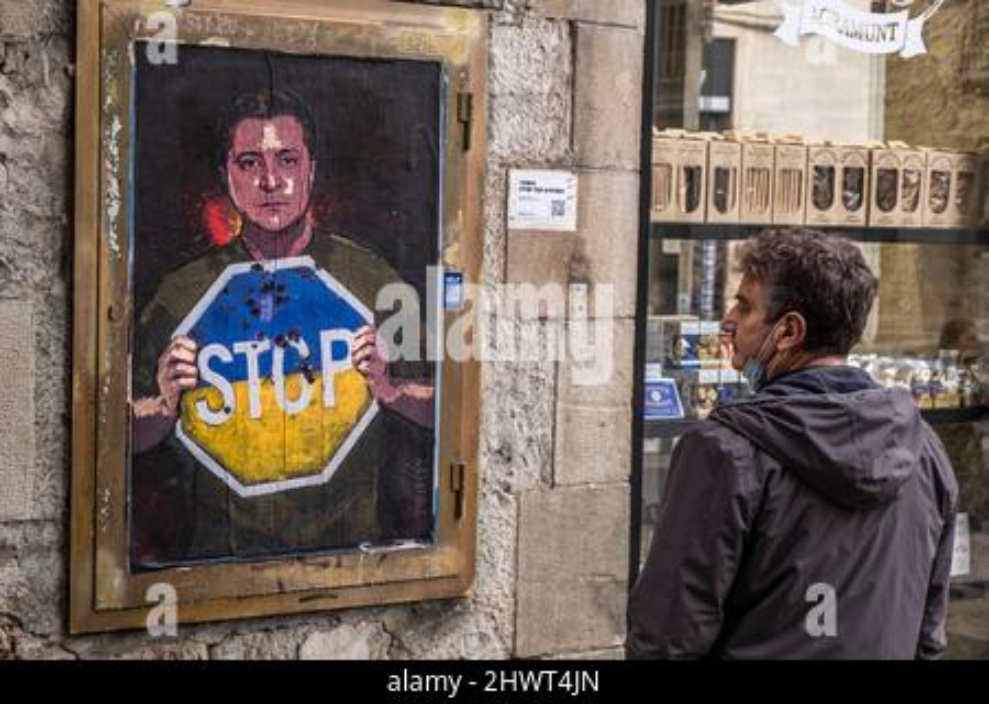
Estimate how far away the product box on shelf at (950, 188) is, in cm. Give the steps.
Endpoints: (950, 151), (950, 227)
Real size ≈ 29.7 cm
Apparent size = 227 - 151 = 76 px
Focal length ≈ 1690 px
Depth = focal length · real size / apparent size = 1690 · 29.7 / 76 = 660.4 cm
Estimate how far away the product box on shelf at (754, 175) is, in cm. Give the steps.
Endpoints: (756, 137), (756, 224)
Real size ≈ 31.5 cm
Apparent size = 224 - 137 = 87 px
Depth = focal length · real size / apparent size = 1690 · 31.5 / 87 = 611.9 cm
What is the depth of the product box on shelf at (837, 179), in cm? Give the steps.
Endpoints: (836, 143), (836, 226)
Real size ≈ 31.0 cm
Apparent size = 226 - 143 = 83 px
Depth = focal length · real size / apparent size = 1690 · 31.0 / 83 = 631.2 cm
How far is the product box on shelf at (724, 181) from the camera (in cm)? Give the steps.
Endpoints: (724, 139), (723, 223)
Real size ≈ 29.7 cm
Apparent size = √((724 - 723)² + (223 - 139)²) = 84 px
Depth = focal length · real size / apparent size = 1690 · 29.7 / 84 = 597.5 cm
